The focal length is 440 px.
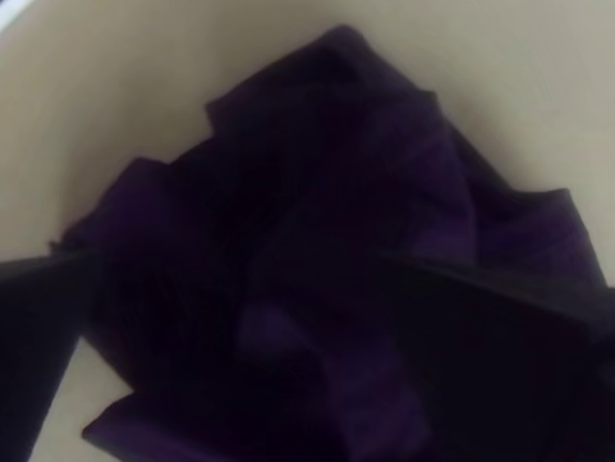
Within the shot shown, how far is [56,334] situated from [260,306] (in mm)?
84

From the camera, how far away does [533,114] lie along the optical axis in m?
0.23

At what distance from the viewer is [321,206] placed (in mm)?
160

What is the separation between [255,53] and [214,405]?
223 millimetres

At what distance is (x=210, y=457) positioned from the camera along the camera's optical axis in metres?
0.14

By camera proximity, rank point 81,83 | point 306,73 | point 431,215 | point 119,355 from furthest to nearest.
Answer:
1. point 81,83
2. point 306,73
3. point 119,355
4. point 431,215

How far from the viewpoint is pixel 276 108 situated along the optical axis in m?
0.21

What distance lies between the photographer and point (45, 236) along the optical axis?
10.25 inches

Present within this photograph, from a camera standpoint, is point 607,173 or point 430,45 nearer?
point 607,173

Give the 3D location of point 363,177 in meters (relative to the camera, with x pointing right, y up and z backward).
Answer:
(0.020, 0.019, -0.157)

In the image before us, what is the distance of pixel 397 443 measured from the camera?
14.7 centimetres

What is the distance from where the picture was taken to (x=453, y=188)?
15.0 cm

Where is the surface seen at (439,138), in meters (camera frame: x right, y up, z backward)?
(0.049, 0.032, -0.153)

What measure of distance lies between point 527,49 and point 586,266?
0.15 m

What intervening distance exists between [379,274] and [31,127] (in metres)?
0.32

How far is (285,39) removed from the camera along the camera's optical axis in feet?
0.91

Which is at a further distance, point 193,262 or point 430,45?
point 430,45

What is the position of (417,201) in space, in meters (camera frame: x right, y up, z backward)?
(0.039, 0.009, -0.150)

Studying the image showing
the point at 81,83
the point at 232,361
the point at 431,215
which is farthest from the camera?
the point at 81,83

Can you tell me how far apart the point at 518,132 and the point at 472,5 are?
0.10 metres

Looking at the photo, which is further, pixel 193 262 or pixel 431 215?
pixel 193 262

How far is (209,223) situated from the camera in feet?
0.69

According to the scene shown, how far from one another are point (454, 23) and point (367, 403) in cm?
23.6
